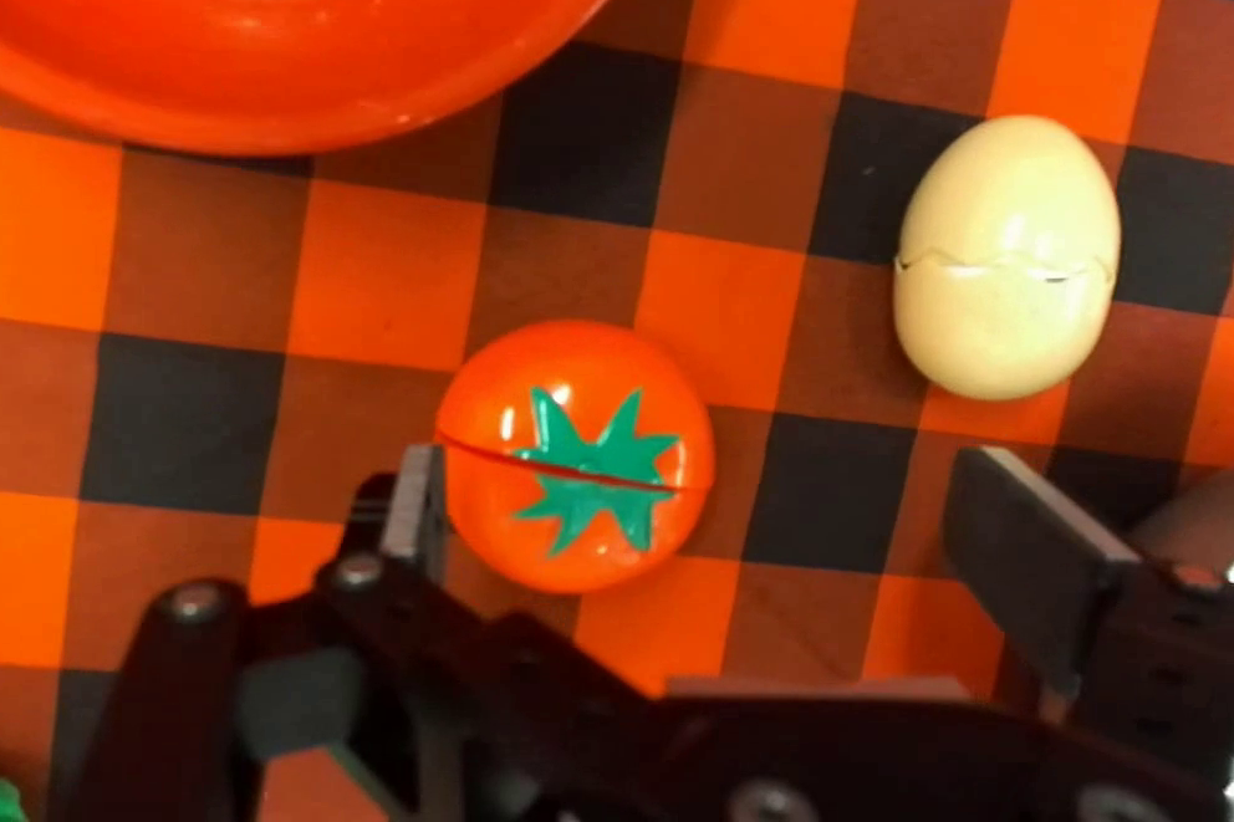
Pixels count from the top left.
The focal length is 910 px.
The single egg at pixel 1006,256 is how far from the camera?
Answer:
~19.2 cm
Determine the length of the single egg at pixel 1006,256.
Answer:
~6.3 cm
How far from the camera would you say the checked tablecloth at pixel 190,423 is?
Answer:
~21.0 cm
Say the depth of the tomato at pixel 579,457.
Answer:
~18.4 cm
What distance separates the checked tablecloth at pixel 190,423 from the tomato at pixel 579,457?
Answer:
~9.2 cm
